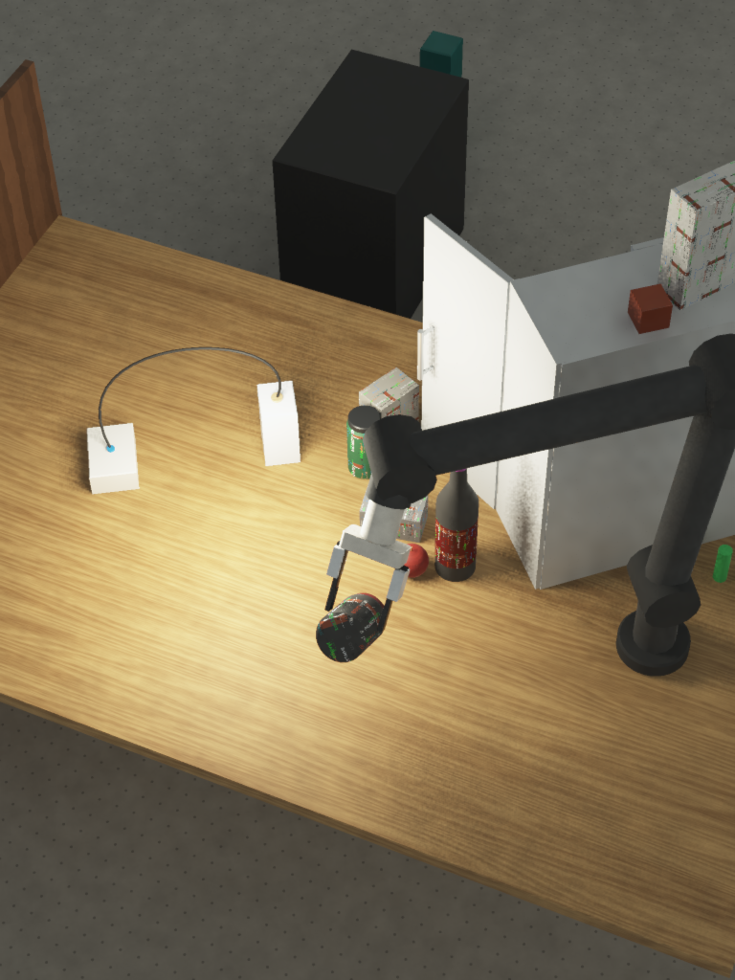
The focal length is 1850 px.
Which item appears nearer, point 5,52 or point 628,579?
point 628,579

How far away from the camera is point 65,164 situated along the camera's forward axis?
532.2 cm

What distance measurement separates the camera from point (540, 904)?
3.003 metres

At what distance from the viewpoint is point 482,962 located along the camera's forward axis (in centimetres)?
371.7

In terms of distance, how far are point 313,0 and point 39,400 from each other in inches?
100.66

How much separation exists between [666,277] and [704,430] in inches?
12.13

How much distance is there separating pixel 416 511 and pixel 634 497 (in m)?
0.413

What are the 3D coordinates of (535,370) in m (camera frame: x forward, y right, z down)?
(3.047, 0.277, -0.196)

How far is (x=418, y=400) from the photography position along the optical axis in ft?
11.647

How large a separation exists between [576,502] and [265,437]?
0.645 m

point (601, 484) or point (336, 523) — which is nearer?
point (601, 484)

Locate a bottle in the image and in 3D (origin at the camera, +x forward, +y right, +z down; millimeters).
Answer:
[456, 528], at (3280, 159, 69)

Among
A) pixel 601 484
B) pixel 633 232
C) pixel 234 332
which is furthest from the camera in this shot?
pixel 633 232

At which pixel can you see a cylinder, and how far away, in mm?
(723,563), 3347 mm

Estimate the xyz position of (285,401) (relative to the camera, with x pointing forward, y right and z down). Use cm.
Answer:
(350.1, -15.5, -16.8)

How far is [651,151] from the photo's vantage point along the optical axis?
209.58 inches

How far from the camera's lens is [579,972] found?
370.0 cm

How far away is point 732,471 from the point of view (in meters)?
3.306

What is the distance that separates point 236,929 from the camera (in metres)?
3.770
